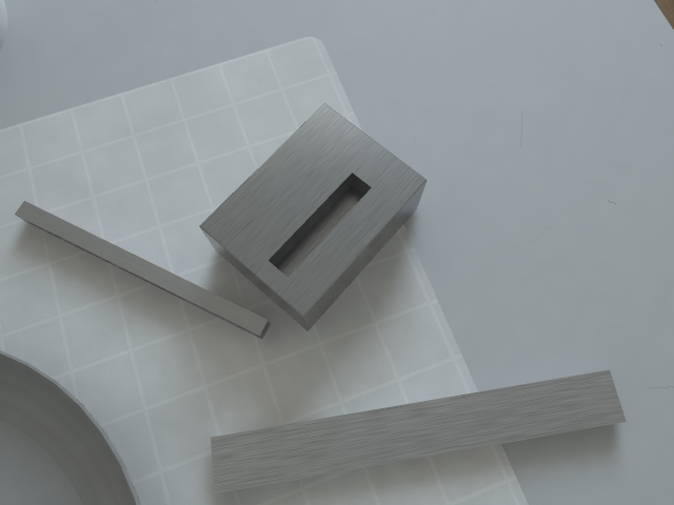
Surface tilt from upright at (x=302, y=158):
90 degrees
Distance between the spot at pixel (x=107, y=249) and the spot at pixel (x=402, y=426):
17.5 cm
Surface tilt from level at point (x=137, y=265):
0 degrees
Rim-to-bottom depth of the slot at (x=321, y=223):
1.4 cm
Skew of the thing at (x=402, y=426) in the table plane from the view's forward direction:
81 degrees
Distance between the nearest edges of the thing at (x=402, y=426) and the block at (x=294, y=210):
4.4 cm
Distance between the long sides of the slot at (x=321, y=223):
1.3 cm
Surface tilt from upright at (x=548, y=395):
90 degrees
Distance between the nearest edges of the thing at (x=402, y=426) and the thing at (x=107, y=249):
4.4 cm
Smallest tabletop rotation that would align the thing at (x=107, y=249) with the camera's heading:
64 degrees
